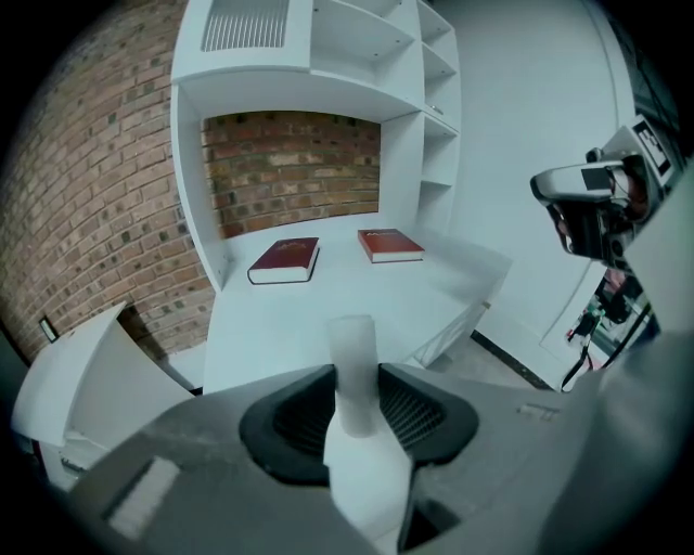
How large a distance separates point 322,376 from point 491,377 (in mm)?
1403

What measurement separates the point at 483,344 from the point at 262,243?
1591 mm

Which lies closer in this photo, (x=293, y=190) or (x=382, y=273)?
(x=382, y=273)

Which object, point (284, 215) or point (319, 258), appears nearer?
point (319, 258)

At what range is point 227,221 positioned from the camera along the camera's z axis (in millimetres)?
516

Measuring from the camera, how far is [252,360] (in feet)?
0.710

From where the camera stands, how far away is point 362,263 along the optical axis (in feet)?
1.538

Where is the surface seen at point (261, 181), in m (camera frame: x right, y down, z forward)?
(-0.338, -0.378, 0.517)

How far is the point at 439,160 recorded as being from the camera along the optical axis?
63.3 centimetres

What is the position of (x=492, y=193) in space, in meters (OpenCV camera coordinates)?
(0.632, -0.393, 0.542)

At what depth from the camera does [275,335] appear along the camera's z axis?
25.9 centimetres

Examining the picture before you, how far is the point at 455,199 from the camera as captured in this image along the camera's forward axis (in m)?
0.679

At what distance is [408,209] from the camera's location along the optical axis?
0.614 metres

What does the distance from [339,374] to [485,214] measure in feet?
2.914

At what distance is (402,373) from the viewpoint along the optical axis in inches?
3.63

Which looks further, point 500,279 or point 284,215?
point 284,215

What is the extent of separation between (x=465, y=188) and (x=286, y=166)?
2.664 ft

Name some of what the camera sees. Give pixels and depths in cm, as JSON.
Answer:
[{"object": "dark red book", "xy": [285, 260], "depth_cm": 39.7}]
